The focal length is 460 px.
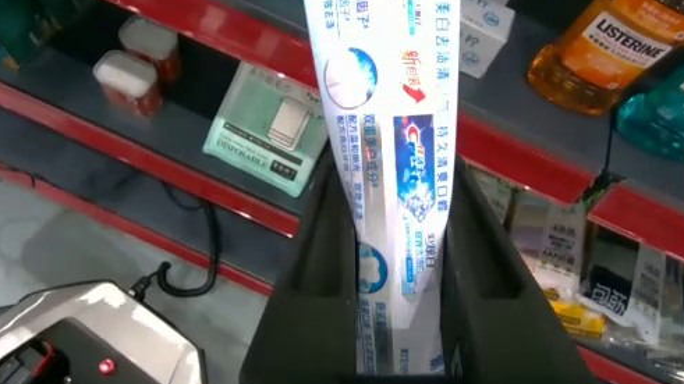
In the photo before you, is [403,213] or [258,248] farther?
[258,248]

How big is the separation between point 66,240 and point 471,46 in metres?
1.14

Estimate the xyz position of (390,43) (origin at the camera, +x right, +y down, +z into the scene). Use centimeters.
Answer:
(0.8, -2.5, 7.7)

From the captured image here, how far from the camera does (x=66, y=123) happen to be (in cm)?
78.5

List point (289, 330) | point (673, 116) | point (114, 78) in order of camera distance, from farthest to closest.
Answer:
point (114, 78) > point (673, 116) > point (289, 330)

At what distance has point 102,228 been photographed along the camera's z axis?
45.54 inches

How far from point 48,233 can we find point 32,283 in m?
0.12

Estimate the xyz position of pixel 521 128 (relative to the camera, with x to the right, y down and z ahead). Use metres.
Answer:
(0.150, -0.053, 0.379)

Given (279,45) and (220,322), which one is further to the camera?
(220,322)

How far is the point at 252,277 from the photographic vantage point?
1.12 metres

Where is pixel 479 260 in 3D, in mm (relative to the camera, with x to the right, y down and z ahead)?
(26, 13, 87)

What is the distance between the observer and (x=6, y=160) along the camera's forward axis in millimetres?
1111

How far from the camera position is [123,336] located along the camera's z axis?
939 mm

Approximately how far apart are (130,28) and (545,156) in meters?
0.68

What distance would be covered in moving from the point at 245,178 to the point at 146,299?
1.871ft

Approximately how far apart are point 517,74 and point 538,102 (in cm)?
3.2

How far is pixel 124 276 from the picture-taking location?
112.8 cm

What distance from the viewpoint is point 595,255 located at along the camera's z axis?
0.72 m

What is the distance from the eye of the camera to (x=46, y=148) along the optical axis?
3.702 ft

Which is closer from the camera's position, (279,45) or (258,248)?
(279,45)

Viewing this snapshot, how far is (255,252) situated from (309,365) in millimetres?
1090

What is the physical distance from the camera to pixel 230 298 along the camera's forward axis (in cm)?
117.0

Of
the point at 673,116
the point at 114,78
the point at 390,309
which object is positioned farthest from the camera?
the point at 114,78
